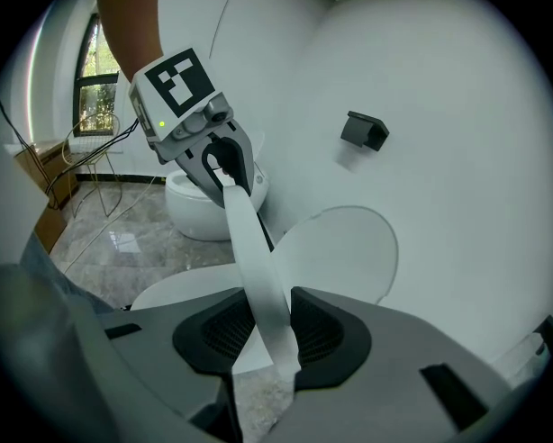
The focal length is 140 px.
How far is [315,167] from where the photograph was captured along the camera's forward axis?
2.541ft

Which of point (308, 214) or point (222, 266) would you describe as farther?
point (308, 214)

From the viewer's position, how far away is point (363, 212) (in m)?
0.311

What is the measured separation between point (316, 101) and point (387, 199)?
81.5 cm

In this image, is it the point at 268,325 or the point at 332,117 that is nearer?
the point at 268,325

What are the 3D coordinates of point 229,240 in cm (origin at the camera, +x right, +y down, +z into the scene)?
(-38.9, 16.0, 107.6)

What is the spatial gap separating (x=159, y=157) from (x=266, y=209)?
115.0 centimetres

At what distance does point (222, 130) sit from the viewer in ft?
0.461

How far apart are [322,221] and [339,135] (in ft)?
1.819

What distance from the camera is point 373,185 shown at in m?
0.500

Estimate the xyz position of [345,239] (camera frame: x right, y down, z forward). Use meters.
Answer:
(0.183, 0.049, 0.337)

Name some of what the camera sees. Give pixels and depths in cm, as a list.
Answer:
- seat (259, 276): 8.8 cm

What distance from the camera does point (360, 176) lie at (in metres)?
0.546

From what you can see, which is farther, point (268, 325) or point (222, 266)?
point (222, 266)

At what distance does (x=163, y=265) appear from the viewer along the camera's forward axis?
704mm

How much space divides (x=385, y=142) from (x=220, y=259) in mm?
1161

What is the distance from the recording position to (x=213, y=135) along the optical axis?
5.42 inches

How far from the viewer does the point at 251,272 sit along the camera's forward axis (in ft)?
0.288
